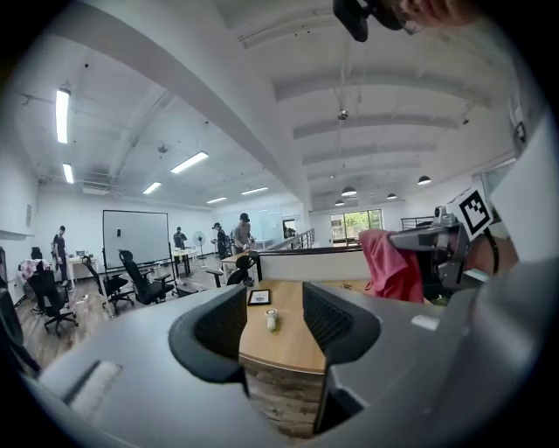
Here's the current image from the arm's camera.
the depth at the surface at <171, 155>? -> About 308 centimeters
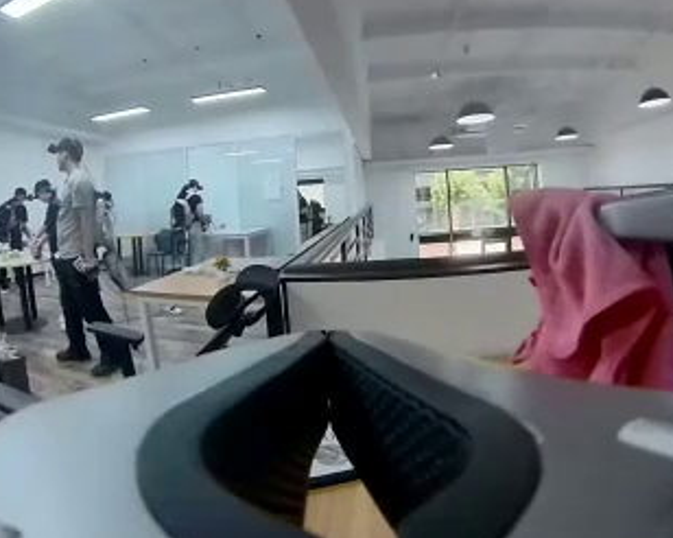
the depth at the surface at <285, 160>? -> About 549 centimeters
